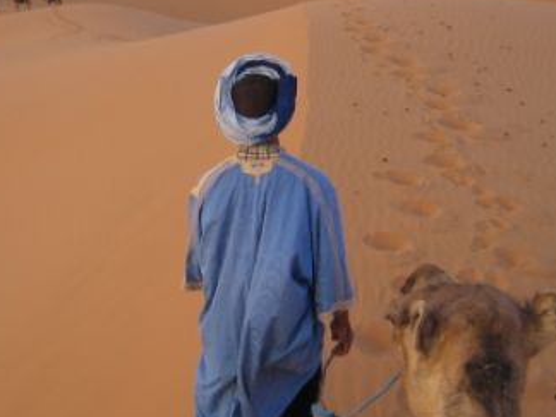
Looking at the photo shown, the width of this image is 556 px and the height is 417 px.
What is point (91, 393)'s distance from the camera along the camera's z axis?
329cm

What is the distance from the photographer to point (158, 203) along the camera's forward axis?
4776 millimetres

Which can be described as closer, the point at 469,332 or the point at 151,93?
the point at 469,332

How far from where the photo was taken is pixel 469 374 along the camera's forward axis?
128cm

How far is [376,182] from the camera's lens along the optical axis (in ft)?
15.3

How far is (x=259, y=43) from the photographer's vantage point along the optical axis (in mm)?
7846

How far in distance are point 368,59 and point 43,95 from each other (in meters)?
3.74

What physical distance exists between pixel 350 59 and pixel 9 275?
3.99m

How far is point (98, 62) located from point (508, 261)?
6.46m

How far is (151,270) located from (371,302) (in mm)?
1325

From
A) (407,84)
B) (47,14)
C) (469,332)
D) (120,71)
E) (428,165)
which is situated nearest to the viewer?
(469,332)

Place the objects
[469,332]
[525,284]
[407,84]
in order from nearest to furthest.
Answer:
1. [469,332]
2. [525,284]
3. [407,84]

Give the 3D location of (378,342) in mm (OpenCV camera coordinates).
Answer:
(464, 620, 3311)

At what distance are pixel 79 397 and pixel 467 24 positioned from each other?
7.12 m

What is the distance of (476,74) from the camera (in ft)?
23.0

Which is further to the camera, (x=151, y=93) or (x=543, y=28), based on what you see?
(x=543, y=28)

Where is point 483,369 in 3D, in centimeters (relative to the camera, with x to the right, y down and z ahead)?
(36, 29, 128)

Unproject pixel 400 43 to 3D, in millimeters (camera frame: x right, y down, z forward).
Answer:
(1378, -1862, 7727)

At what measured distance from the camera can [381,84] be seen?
6.31 meters

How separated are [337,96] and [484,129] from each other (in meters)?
1.24

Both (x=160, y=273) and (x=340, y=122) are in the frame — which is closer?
(x=160, y=273)

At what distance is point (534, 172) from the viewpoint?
5.17 meters

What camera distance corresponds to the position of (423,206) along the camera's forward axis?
4.45m
